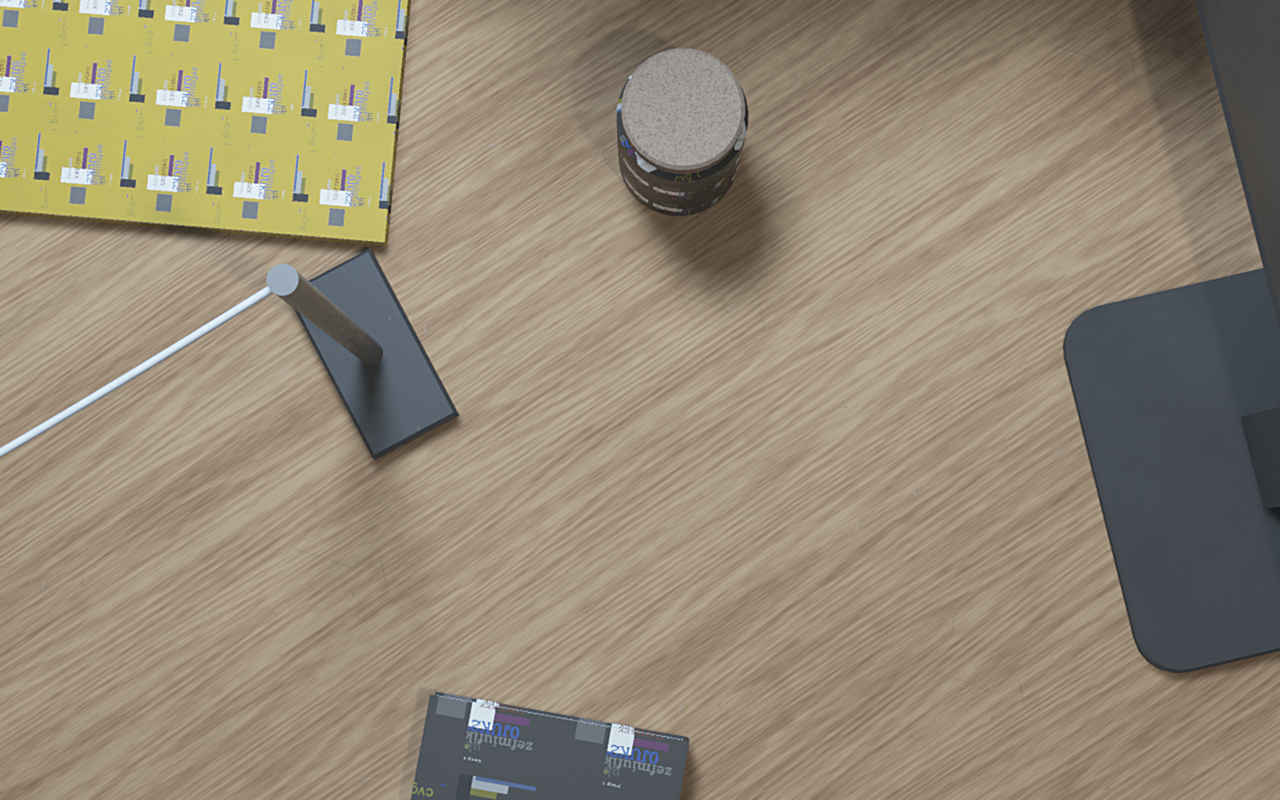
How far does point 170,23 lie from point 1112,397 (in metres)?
0.598

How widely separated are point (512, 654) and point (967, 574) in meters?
0.271

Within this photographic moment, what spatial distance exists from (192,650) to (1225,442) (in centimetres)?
61.7

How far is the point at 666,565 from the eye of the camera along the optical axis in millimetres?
1248

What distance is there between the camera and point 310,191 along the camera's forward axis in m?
1.250

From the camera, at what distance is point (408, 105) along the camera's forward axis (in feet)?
4.167

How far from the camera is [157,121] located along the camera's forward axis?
1254 millimetres

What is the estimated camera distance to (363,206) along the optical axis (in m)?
1.249

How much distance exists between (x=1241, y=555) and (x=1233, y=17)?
0.334m

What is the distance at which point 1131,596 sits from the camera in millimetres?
1236

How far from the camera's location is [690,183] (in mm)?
1155

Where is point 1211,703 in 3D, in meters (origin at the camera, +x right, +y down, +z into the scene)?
(0.334, 0.177, 1.241)

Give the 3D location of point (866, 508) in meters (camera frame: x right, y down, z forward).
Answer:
(0.133, 0.064, 1.250)

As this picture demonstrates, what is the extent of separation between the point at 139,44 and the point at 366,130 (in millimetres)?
144

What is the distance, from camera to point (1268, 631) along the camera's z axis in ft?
4.050

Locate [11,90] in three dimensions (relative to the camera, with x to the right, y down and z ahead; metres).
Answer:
(-0.371, -0.183, 1.255)

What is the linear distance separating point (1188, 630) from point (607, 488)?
0.348 meters

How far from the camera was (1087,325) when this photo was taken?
1.249 meters
